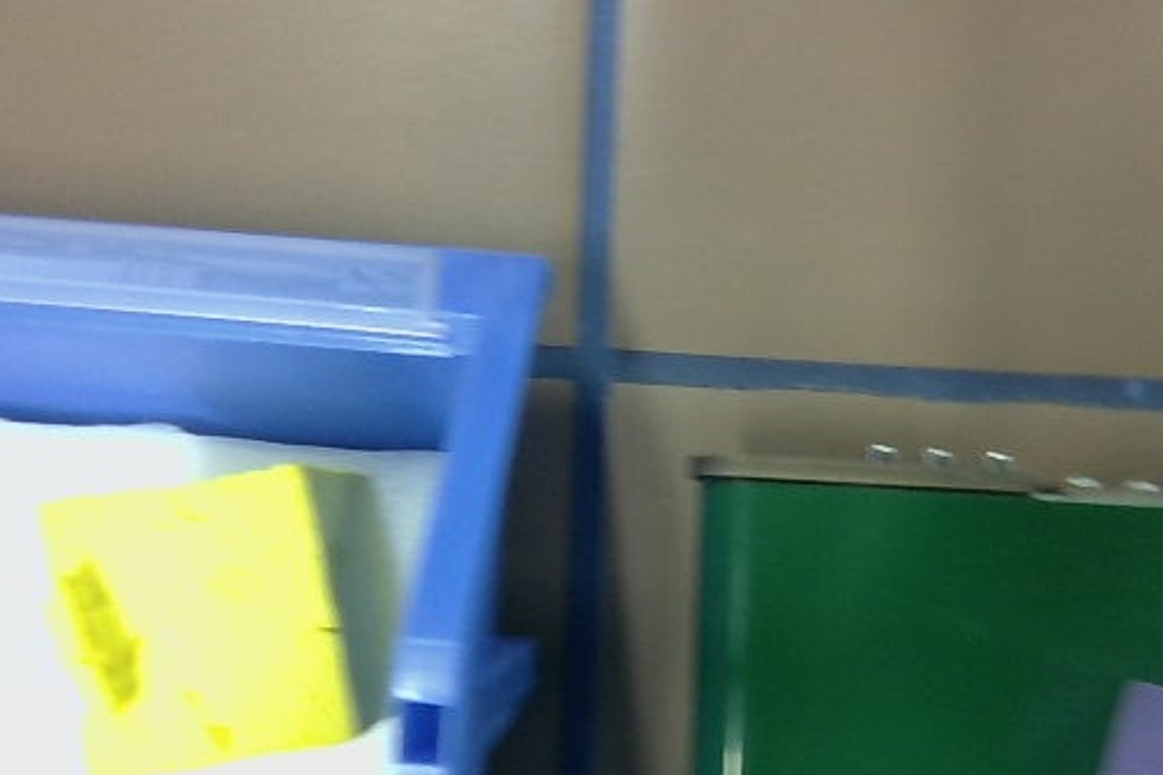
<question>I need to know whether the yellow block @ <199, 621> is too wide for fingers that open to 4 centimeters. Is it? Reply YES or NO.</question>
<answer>YES</answer>
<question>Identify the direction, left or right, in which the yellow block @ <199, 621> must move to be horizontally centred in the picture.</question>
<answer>right</answer>
